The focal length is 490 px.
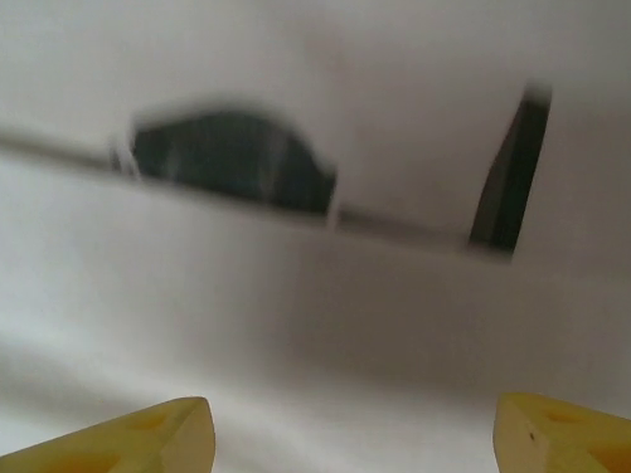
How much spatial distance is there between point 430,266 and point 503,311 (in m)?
0.02

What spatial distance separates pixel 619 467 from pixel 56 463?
82 mm

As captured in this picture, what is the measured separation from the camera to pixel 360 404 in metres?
0.12

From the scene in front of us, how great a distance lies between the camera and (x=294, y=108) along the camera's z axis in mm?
119

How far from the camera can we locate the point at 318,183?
0.394ft

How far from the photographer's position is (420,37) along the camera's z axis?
11.3 centimetres

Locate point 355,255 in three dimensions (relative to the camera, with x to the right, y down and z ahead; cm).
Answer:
(1.0, 0.5, 12.1)

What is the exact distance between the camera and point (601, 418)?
0.246ft

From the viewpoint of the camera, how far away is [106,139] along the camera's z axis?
4.98 inches

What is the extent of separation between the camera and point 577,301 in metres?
0.12

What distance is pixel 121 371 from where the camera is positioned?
0.427 ft

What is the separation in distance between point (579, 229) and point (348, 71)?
67 millimetres

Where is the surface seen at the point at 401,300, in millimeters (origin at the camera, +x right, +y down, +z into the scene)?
(21, 16, 120)

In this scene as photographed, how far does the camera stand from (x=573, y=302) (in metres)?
0.12

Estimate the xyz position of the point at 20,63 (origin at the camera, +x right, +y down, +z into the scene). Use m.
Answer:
(-0.074, -0.044, 0.127)

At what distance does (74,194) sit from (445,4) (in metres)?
0.10

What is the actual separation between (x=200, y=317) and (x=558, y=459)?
88 mm
